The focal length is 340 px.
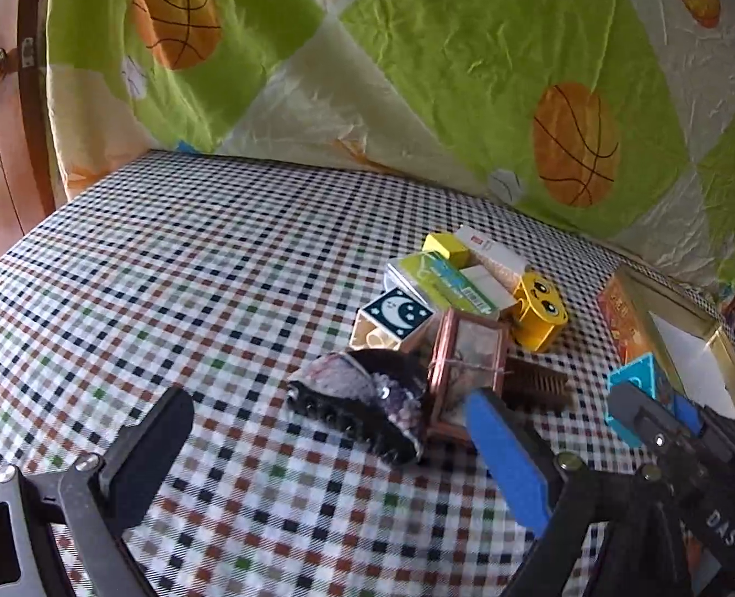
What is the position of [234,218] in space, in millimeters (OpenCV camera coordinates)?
(-120, -74, 285)

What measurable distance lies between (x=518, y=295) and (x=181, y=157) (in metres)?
0.43

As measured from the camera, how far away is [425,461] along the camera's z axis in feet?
0.52

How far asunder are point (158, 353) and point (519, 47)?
43.3 cm

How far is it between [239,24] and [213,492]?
0.42m

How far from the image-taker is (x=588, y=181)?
1.169 feet

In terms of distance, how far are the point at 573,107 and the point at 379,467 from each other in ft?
1.38

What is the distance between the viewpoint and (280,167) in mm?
392

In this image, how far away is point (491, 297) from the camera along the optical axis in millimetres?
241

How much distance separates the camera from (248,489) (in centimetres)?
12.9

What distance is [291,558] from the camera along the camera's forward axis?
110 mm

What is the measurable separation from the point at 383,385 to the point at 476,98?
330 mm

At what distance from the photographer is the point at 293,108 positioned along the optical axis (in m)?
0.34

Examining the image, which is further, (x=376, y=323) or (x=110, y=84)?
(x=110, y=84)

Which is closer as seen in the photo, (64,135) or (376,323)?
(376,323)

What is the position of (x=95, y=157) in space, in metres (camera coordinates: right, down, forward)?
(-0.410, -0.219, 0.358)

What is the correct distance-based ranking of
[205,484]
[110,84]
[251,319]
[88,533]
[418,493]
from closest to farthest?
[88,533], [205,484], [418,493], [251,319], [110,84]

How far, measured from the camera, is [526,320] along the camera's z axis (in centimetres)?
23.4

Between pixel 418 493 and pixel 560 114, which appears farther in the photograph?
pixel 560 114

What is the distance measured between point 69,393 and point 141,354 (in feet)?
0.17

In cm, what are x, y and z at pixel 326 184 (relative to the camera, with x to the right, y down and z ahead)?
(-4.6, -13.1, 37.2)

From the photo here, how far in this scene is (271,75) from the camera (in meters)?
0.31

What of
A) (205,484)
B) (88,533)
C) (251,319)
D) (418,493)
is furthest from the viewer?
(251,319)
